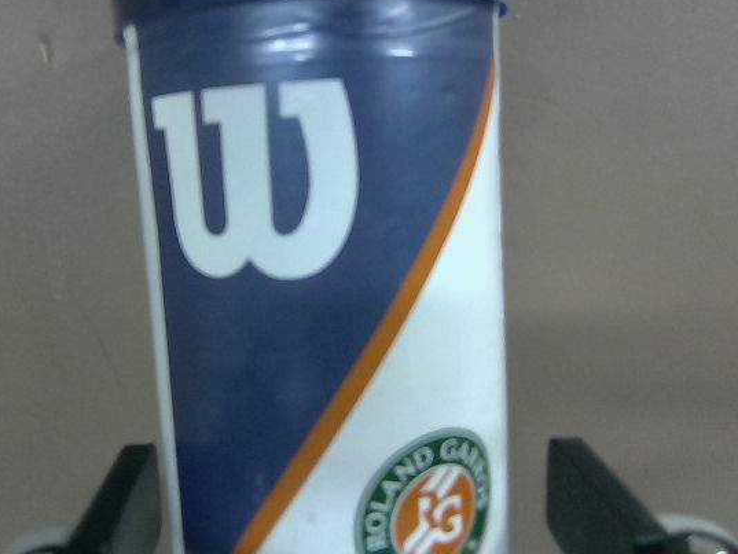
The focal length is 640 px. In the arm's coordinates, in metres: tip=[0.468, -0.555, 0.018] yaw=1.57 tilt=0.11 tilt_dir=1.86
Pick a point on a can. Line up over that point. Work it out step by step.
Can: at (315, 79)
Spot straight below the gripper: (334, 419)
Offset right in the image ≈ -0.012 m
Offset up in the image ≈ 0.085 m
Image right, in the arm's axes = (cos(yaw), sin(yaw)) = (cos(1.57), sin(1.57)) = (0.001, 1.000)
Image up, in the arm's axes = (-sin(yaw), cos(yaw)) = (-1.000, 0.001)
Move = offset right × image right + offset up × image up = -0.012 × (0.001, 1.000) + 0.085 × (-1.000, 0.001) = (-0.085, -0.012) m
Goal = tip + move = (0.468, -0.555) + (-0.085, -0.012) = (0.383, -0.567) m
Distance to move = √((-0.085)² + (-0.012)²) = 0.086 m
Lined up before the move (within 0.02 m)? 0.086 ≥ 0.02, so no
